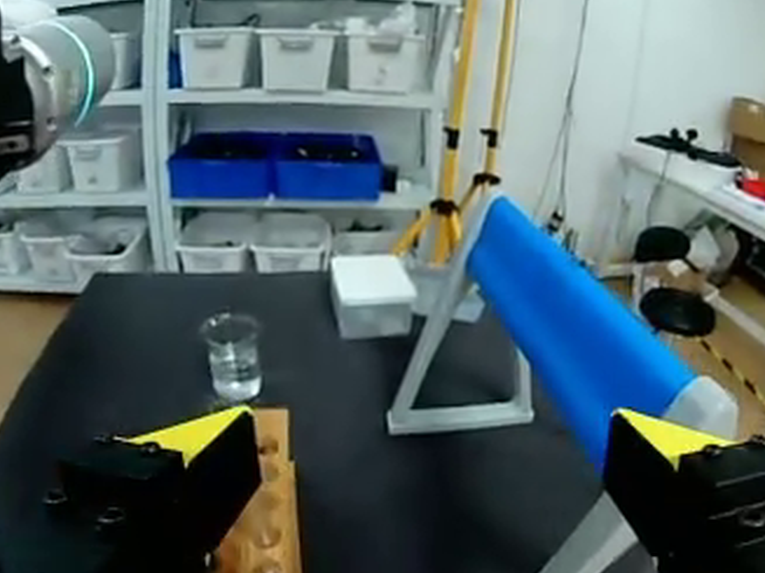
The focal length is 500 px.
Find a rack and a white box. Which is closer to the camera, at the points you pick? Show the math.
Rack: pixel (265, 569), depth: about 25.1 cm
White box: pixel (373, 293), depth: about 66.0 cm
Depths: 25.1 < 66.0
Closer to the camera: rack
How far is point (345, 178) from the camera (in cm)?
185.5
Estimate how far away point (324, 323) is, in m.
0.69
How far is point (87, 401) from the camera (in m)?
0.46
